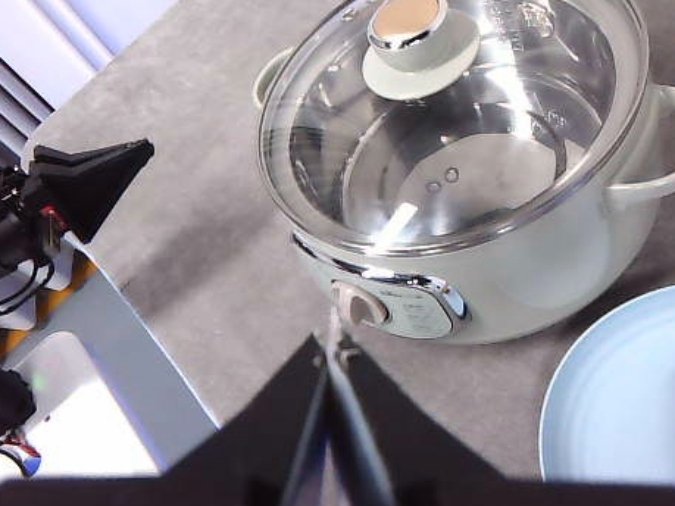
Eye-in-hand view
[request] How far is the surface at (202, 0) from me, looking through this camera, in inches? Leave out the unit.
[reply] 32.0
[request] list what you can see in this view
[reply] An electric cooking pot with a glass lid, a light blue plate, a grey tabletop, and black robot gripper parts.
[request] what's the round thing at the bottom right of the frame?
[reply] It's a light blue plate.
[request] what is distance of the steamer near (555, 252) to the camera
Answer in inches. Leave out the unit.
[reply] 14.1
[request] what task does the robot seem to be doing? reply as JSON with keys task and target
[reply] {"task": "reaching for the control knob, likely to turn it", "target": "knob on the front of the electric pot"}
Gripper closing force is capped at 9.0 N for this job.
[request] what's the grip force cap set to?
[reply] 9.0 N
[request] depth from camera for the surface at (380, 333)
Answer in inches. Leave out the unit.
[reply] 19.0
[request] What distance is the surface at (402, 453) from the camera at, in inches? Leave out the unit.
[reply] 3.4
